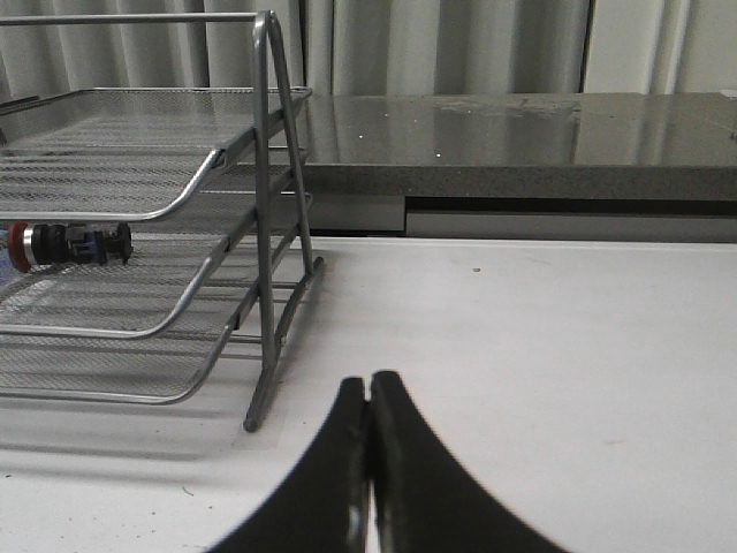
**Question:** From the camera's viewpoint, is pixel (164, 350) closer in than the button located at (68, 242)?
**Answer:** No.

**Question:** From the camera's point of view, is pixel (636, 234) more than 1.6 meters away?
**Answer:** No.

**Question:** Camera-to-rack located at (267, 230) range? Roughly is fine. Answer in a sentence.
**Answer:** The rack located at (267, 230) lies at roughly 0.42 meters from the camera.

